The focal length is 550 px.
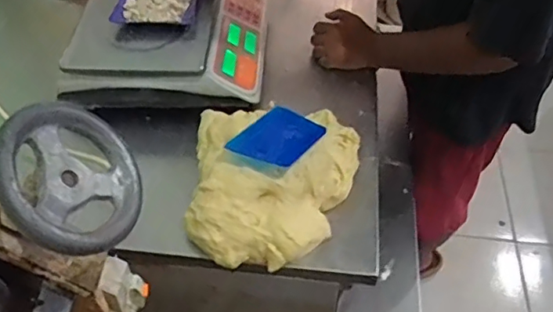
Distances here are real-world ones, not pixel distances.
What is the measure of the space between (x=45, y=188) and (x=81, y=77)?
1.649 feet

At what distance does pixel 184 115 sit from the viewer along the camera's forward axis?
35.82 inches

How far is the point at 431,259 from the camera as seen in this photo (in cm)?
164.0

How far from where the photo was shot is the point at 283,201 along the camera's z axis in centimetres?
73.6

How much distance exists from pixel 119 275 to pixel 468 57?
1.886 feet

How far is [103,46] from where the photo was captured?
87.4 centimetres

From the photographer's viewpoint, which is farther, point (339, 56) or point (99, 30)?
point (339, 56)

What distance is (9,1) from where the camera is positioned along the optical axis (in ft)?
3.934

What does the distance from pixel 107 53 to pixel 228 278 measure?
1.324ft

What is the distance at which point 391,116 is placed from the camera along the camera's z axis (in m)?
1.351

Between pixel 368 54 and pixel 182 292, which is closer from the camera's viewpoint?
pixel 182 292

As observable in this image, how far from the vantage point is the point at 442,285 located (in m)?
1.634

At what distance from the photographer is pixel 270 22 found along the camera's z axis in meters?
1.045

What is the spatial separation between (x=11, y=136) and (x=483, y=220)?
1.732m

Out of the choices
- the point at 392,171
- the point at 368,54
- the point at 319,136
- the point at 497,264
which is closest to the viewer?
the point at 319,136

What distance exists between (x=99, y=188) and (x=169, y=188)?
0.516m

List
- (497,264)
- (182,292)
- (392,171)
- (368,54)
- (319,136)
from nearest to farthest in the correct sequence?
1. (319,136)
2. (182,292)
3. (368,54)
4. (392,171)
5. (497,264)

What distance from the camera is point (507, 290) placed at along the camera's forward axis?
1.651 meters

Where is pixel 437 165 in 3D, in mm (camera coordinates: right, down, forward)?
(354, 19, 1205)

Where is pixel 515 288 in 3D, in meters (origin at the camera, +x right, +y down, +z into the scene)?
(0.718, 0.395, 1.655)

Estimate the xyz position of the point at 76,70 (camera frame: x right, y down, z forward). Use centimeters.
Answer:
(-31.8, -13.6, 86.2)

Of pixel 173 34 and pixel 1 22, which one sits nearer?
pixel 173 34

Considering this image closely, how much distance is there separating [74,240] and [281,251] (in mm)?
360
